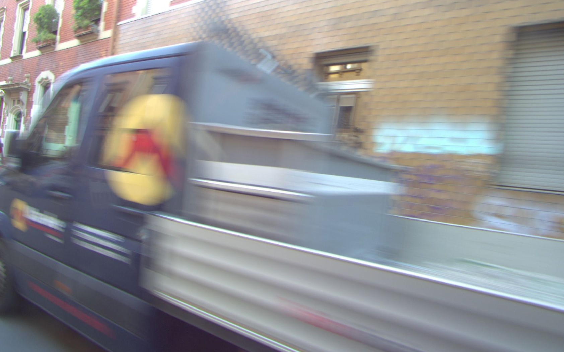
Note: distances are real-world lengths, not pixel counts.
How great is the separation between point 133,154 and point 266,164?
1089 millimetres

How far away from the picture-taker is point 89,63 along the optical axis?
96.1 inches

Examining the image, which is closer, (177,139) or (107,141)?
(177,139)

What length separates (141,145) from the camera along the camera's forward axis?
200cm

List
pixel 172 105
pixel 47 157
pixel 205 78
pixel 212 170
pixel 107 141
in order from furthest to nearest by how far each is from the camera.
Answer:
1. pixel 47 157
2. pixel 107 141
3. pixel 172 105
4. pixel 205 78
5. pixel 212 170

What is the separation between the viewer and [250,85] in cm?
225

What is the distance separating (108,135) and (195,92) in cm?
81

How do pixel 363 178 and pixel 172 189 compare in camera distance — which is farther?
pixel 363 178

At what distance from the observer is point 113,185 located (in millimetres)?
2046

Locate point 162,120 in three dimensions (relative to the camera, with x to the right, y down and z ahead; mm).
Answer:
(-682, -306, 1902)

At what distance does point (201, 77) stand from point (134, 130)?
0.60 meters

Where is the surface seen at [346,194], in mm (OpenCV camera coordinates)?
(364, 102, 1872)

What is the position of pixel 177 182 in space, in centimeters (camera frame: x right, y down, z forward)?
(-59, 4, 186)

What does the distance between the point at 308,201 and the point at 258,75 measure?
1095 millimetres

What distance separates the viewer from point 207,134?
1.58m

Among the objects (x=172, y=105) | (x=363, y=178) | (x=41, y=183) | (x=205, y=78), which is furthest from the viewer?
(x=41, y=183)

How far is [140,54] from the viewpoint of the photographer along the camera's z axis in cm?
218

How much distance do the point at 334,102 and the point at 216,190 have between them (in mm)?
2064

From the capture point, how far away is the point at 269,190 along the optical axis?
1.53m

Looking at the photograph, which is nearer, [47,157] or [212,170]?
[212,170]

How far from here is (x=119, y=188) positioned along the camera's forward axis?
202 centimetres

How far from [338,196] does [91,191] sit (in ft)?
5.23

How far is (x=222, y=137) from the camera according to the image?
1724mm
